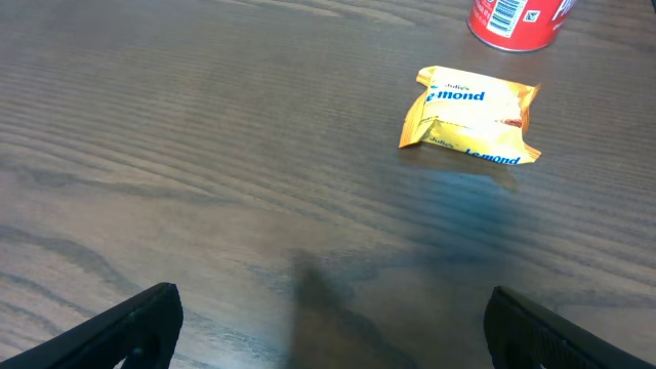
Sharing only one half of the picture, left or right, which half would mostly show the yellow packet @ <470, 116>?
right
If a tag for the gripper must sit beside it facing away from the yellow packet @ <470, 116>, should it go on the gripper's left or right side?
left
